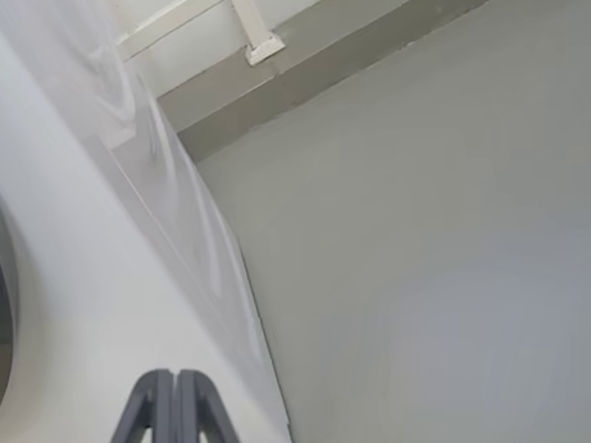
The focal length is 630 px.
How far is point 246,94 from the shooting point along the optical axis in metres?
1.158

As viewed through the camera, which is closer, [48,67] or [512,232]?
[48,67]

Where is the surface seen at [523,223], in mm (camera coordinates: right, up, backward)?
(241, -5, -748)

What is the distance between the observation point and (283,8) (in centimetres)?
128.5

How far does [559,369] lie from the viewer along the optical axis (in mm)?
582

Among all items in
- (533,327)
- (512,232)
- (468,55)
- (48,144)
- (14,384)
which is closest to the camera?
(48,144)

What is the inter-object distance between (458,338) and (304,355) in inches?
6.29

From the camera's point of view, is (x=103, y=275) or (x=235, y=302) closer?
(x=103, y=275)

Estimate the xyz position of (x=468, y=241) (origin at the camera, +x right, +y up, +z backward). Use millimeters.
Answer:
(188, -25, -759)

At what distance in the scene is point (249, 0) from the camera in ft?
3.826

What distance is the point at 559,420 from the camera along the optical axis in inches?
21.44

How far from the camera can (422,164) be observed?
920mm

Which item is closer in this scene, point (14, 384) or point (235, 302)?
point (14, 384)

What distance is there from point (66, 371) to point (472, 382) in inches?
14.37

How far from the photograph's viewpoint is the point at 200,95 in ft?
3.978

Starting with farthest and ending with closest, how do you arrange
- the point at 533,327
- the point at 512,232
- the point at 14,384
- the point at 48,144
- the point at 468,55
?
1. the point at 468,55
2. the point at 512,232
3. the point at 533,327
4. the point at 14,384
5. the point at 48,144

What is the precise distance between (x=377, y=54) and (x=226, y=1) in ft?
0.960

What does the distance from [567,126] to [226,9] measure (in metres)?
0.643

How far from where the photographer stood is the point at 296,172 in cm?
104.6

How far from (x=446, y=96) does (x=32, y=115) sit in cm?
77.5

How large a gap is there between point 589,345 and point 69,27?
0.514m

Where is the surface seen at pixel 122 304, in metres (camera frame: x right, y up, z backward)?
(-0.128, -0.062, -0.456)

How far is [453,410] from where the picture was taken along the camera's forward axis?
58.7cm
